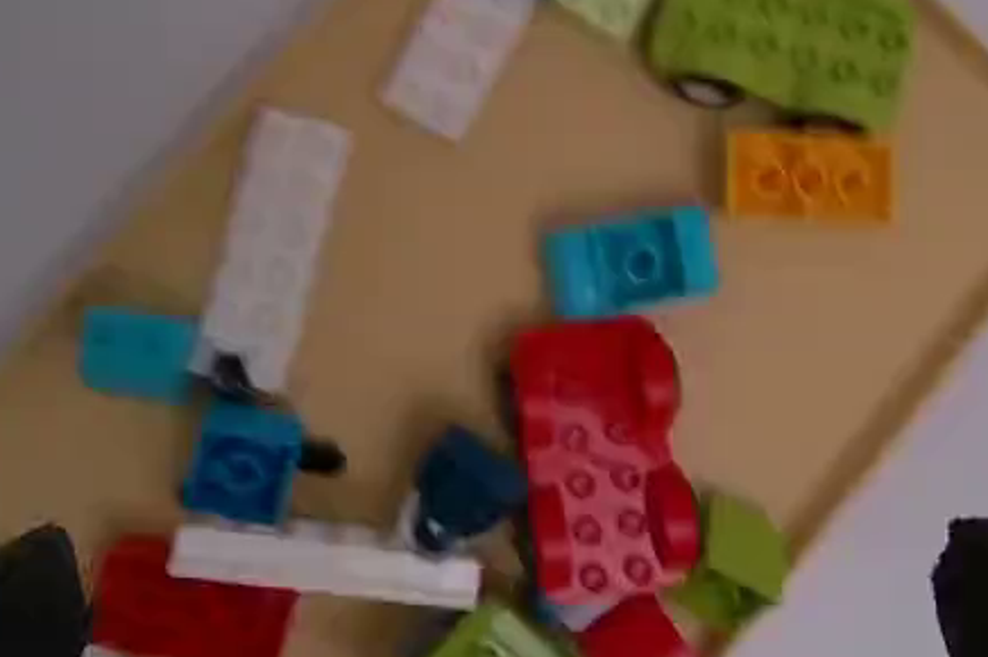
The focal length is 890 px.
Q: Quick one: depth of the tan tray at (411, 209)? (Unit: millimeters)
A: 326 mm.
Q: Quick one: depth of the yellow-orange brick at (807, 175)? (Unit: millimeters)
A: 324 mm.
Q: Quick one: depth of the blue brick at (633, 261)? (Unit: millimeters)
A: 317 mm.
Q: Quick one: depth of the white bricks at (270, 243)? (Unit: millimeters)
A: 314 mm.
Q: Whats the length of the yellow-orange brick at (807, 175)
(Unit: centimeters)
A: 6.4 cm.
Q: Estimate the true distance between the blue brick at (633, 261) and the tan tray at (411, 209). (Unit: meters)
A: 0.083 m.
